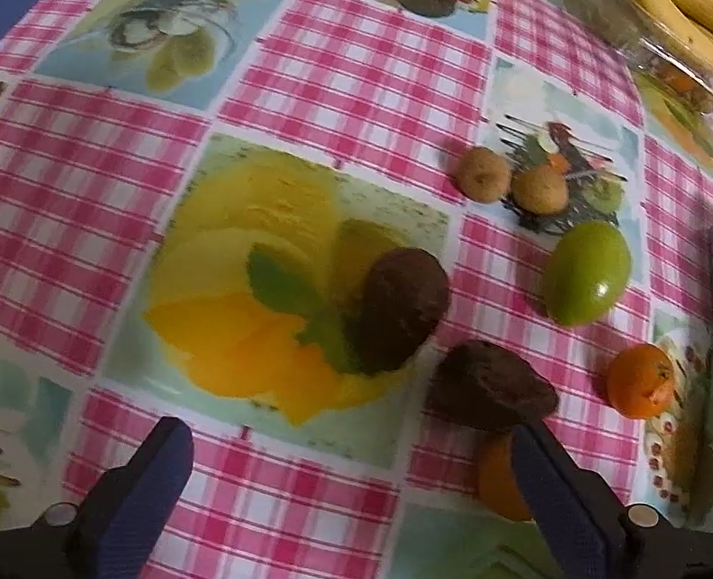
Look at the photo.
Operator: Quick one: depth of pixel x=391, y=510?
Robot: 15.3 centimetres
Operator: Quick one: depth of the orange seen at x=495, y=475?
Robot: 14.6 centimetres
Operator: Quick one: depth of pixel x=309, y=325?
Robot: 16.9 centimetres
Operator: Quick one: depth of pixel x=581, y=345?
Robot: 19.4 centimetres
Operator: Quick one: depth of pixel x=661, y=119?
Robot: 26.8 centimetres
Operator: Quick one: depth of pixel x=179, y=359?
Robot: 15.4 centimetres
